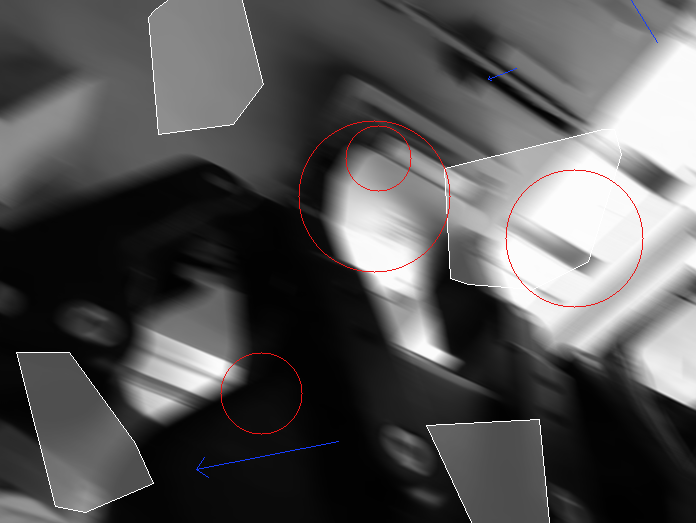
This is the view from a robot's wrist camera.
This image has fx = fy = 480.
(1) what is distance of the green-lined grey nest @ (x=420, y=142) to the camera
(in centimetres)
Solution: around 14.0 cm
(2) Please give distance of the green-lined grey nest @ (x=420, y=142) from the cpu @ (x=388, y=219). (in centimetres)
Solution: around 2.5 cm
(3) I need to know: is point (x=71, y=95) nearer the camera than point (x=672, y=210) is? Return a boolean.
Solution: true
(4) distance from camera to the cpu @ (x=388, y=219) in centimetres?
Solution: around 14.1 cm
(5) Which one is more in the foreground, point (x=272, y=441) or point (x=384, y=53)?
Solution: point (x=272, y=441)
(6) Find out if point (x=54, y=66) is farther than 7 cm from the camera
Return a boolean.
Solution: true
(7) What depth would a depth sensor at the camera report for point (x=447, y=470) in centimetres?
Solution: around 6.9 cm
